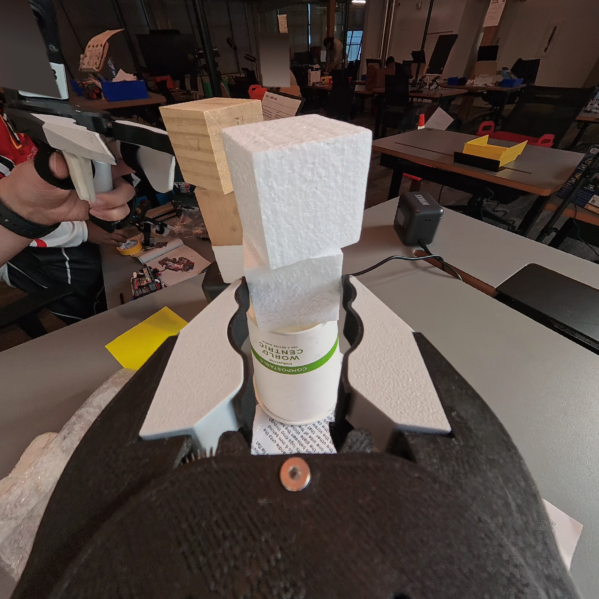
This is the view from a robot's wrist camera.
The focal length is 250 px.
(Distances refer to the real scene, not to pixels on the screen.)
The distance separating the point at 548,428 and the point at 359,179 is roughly 10.2 inches.
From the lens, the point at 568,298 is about 12.1 inches away.
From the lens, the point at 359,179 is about 4.1 inches away.
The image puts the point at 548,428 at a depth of 8.2 inches.
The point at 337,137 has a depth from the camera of 3.6 inches.
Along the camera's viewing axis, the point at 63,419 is 9.1 inches out.
